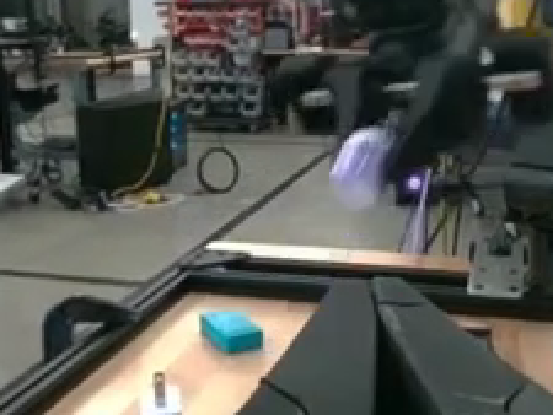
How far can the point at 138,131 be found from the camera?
4.26 metres

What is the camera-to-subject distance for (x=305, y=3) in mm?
5146

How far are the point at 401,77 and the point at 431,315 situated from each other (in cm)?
43.0

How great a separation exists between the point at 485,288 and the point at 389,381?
2.309ft

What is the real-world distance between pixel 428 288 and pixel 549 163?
0.557 feet

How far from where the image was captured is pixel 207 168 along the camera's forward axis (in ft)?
16.14

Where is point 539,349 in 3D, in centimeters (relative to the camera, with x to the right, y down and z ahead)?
(22.1, 11.9, 66.8)

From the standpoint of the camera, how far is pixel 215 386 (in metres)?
0.62

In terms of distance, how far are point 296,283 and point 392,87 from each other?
1.080ft

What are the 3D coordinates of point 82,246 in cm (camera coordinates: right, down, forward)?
(-87.4, 17.5, 363.1)

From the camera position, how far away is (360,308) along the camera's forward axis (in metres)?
0.10

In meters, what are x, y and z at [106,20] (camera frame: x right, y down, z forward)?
(-1.084, -1.200, 5.084)

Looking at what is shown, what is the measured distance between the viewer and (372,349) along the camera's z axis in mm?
82

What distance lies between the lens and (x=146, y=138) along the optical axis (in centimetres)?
430.1

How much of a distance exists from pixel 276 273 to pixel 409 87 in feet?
1.22

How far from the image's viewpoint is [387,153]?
1.539 ft

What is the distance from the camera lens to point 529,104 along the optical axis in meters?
0.51

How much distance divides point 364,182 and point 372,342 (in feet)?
1.27
